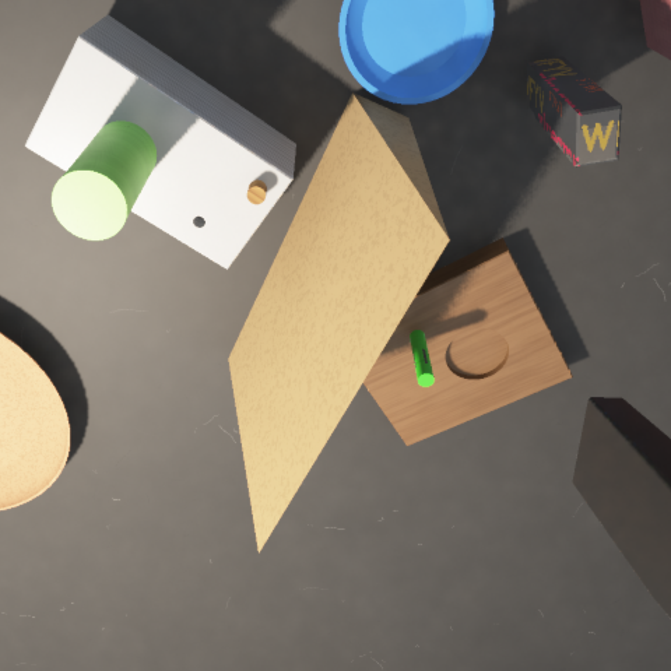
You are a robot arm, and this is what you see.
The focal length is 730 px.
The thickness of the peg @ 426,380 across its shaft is 0.7 centimeters.
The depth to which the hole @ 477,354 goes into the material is 0.3 centimeters.
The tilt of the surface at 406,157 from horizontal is 90 degrees.
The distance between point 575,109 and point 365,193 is 6.9 centimeters.
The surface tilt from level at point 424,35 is 0 degrees.
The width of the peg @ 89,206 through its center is 2.2 centimeters.
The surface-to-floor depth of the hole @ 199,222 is 0.7 centimeters.
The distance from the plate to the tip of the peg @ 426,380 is 3.3 centimeters.
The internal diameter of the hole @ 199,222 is 0.5 centimeters.
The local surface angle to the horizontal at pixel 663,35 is 90 degrees.
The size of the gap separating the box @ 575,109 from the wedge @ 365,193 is 4.4 centimeters.
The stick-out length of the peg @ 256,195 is 0.6 centimeters.
